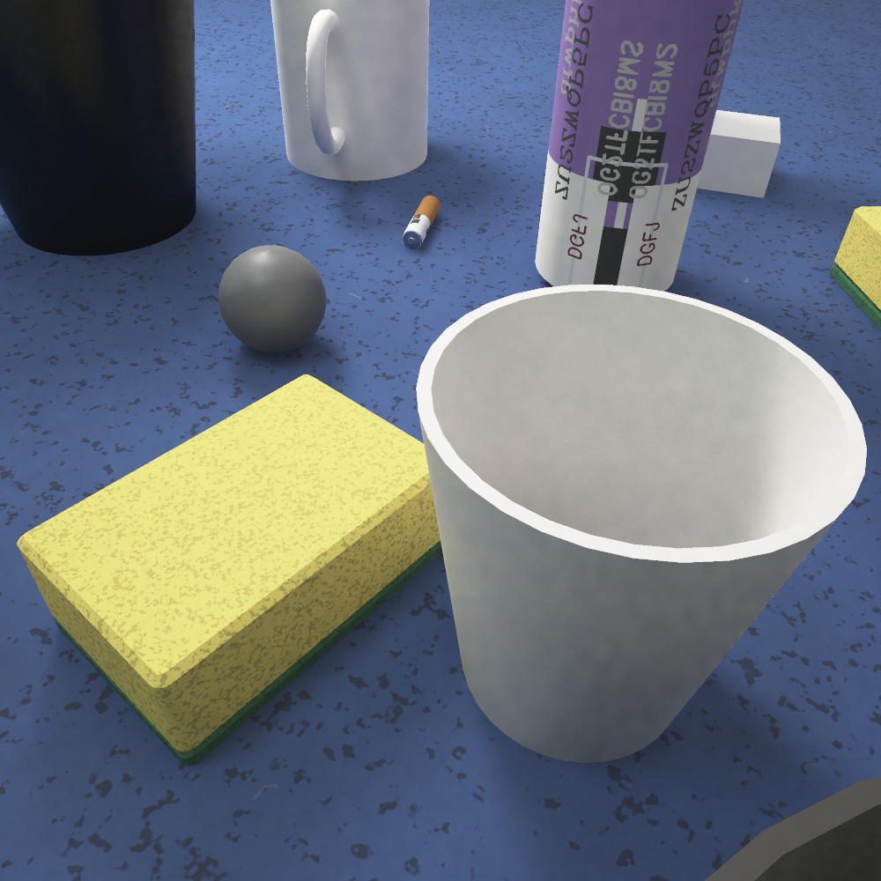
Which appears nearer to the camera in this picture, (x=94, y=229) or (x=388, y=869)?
(x=388, y=869)

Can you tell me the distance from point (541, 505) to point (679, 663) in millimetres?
74

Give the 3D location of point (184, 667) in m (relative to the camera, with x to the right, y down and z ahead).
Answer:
(-0.056, 0.050, 0.169)

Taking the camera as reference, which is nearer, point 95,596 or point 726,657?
point 95,596

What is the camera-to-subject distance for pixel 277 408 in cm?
23.6

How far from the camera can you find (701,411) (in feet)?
0.63

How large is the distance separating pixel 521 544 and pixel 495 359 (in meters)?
0.06

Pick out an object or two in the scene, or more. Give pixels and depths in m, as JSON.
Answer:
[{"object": "sponge", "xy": [238, 558], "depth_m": 0.191}, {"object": "battery", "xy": [421, 222], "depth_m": 0.397}]

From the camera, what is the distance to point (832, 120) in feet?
1.85

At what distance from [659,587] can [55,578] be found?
142 millimetres

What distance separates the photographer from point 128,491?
0.21 metres

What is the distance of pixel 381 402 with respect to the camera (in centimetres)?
30.1

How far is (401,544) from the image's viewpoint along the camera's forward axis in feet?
0.72

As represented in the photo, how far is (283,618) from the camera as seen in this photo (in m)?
0.19

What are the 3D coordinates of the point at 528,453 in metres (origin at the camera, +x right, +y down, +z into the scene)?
(0.024, 0.003, 0.208)

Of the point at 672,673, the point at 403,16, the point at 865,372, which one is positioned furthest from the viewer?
the point at 403,16

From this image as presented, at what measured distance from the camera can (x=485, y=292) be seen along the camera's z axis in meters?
0.36

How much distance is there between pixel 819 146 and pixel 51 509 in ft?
1.70
